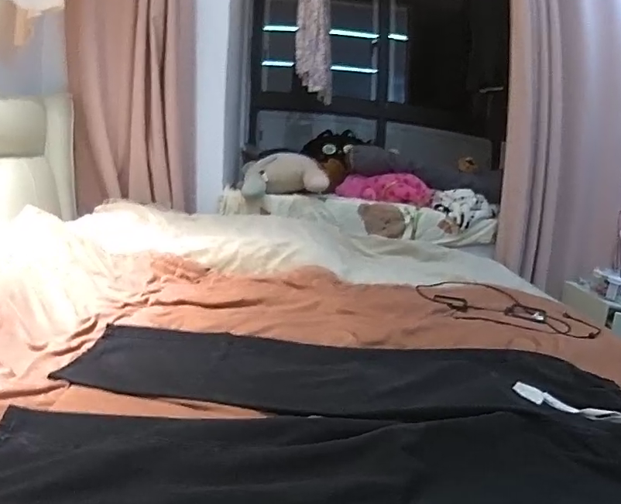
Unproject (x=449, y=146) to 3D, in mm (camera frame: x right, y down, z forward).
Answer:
(749, -597, 2485)

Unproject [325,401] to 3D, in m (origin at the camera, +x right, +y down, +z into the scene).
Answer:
(0.019, 0.170, 0.529)

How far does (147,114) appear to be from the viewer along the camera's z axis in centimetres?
158.9

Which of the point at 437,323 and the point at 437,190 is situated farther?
the point at 437,190

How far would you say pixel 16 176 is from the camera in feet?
4.128

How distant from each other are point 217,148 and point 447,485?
152.9 cm

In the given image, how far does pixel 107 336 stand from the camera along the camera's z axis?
0.695 m

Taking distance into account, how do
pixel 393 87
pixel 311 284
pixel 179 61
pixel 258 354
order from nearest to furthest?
pixel 258 354 → pixel 311 284 → pixel 179 61 → pixel 393 87

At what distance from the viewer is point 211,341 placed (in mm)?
699

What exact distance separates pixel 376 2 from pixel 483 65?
0.705m

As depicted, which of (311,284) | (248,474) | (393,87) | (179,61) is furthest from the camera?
(393,87)

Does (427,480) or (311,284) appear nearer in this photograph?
(427,480)

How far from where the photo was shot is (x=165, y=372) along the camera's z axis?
0.587 meters

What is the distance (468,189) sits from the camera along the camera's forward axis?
183.4 cm

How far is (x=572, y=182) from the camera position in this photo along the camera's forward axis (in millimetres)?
1618

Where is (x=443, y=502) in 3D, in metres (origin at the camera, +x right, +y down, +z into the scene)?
(0.115, 0.196, 0.340)

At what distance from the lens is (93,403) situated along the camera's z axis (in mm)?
484

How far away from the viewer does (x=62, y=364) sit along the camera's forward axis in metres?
0.603

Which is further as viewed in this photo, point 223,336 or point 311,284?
point 311,284

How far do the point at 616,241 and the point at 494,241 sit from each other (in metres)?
0.543

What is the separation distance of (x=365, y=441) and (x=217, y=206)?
1430 millimetres

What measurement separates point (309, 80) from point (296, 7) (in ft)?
2.349

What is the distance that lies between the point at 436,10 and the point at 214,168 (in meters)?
1.614
